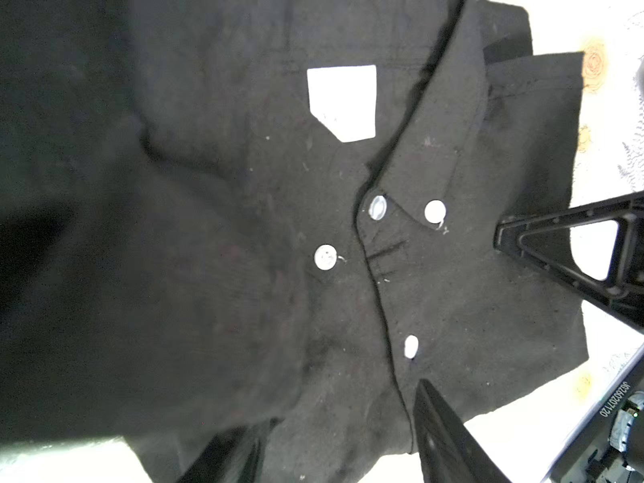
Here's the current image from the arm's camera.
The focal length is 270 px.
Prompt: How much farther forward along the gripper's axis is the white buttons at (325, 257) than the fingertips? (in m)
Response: Approx. 0.054 meters.

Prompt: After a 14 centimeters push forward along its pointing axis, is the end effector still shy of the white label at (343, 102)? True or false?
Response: False.

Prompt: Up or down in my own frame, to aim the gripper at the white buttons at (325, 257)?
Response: Up.

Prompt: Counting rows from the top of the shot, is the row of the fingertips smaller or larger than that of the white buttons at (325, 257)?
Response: Larger.

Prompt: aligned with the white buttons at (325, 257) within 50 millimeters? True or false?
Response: True.

